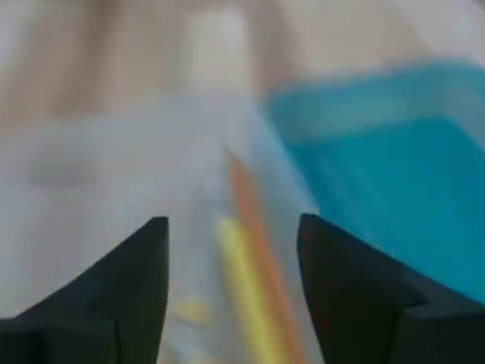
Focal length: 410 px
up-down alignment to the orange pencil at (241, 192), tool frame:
0.037m down
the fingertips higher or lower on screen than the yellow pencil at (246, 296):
higher
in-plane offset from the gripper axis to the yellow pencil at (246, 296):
0.014m right and 0.062m down
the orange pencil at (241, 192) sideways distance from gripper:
0.016m right
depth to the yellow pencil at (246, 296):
0.180m
